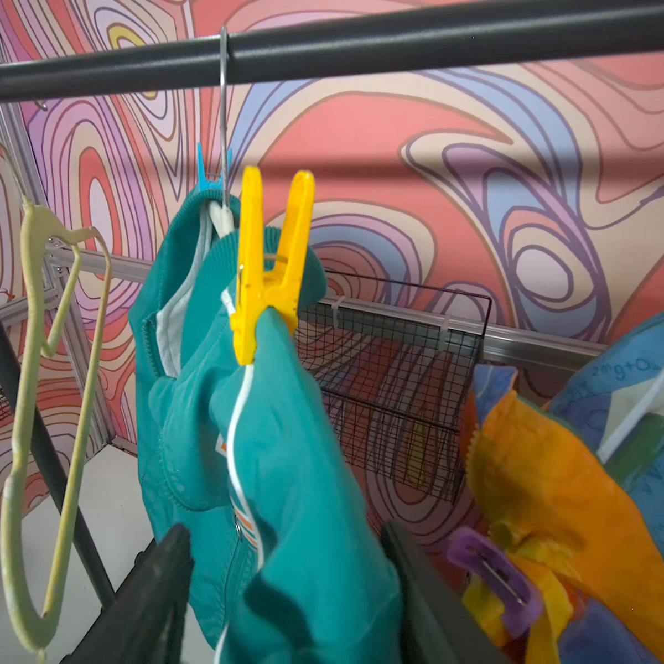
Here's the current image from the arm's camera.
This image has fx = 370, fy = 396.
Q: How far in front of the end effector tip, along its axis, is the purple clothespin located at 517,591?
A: Approx. 0.006 m.
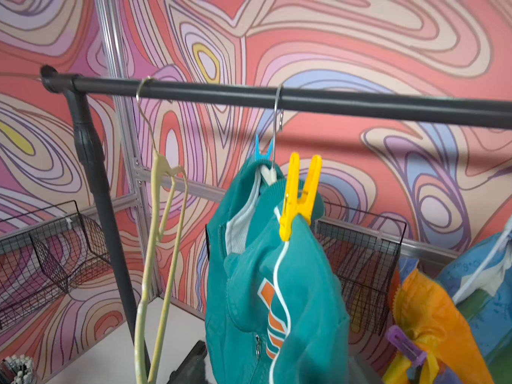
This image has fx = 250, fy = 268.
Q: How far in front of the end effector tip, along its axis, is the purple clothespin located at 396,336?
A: Approx. 0.071 m.
